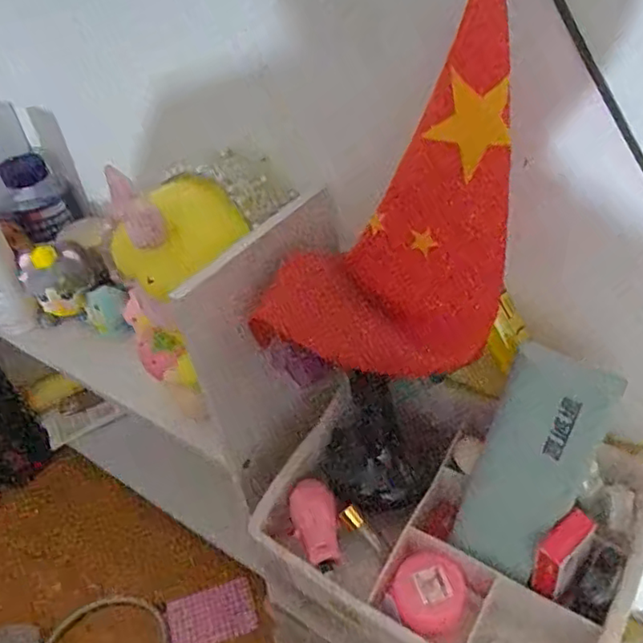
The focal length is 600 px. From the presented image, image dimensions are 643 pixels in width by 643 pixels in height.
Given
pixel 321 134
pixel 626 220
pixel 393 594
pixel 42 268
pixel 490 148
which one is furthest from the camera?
pixel 42 268

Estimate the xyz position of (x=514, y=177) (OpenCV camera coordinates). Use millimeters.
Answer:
(123, -91, 386)

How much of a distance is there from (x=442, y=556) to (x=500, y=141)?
0.254 meters

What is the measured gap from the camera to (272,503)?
1.387 ft

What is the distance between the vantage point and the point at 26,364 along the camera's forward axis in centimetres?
70.0

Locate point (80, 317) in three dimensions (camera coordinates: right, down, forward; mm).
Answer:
(-238, -4, 600)

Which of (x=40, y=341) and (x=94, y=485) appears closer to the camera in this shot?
(x=40, y=341)

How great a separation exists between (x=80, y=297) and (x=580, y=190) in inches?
17.63

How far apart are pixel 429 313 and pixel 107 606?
0.502 meters

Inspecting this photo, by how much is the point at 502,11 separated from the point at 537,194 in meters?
0.161

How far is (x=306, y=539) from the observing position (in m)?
0.410

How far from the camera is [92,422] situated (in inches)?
29.58

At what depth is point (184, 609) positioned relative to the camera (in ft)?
1.997

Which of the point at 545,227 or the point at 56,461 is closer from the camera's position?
the point at 545,227

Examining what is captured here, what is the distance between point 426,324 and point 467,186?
90mm

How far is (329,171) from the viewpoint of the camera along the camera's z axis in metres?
0.541

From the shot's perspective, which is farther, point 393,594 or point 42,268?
point 42,268

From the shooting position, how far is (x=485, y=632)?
14.49 inches

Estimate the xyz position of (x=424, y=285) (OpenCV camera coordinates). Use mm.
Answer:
(58, -20, 340)

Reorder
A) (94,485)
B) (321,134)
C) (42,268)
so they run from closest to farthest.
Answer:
(321,134) → (42,268) → (94,485)

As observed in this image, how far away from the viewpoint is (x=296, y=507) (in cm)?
41.9

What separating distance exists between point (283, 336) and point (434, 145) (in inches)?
5.86

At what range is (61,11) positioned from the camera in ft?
1.562
